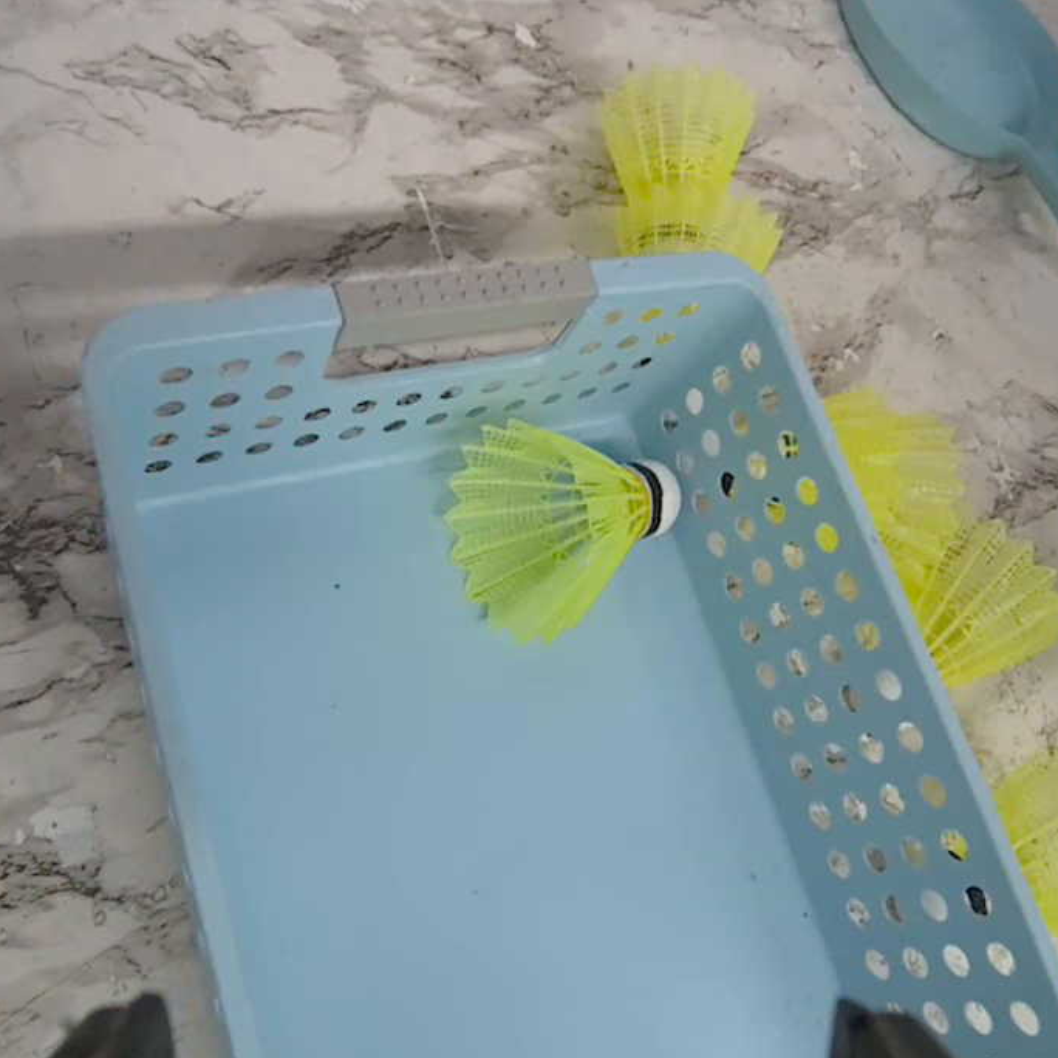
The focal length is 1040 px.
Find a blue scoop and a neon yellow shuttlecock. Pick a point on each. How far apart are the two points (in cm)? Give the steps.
Blue scoop: pixel (989, 116), depth ≈ 55.2 cm
Neon yellow shuttlecock: pixel (554, 509), depth ≈ 32.9 cm
Difference in the image plane ≈ 30.6 cm
Depth difference = 55.2 - 32.9 = 22.3 cm
Distance = √(difference in the image plane² + depth difference²) = √(30.6² + 22.3²) = 37.9 cm
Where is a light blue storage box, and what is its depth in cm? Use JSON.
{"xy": [554, 871], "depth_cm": 31.6}
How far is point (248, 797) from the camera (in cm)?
28.8
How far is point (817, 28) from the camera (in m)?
0.540
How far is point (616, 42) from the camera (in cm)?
47.4
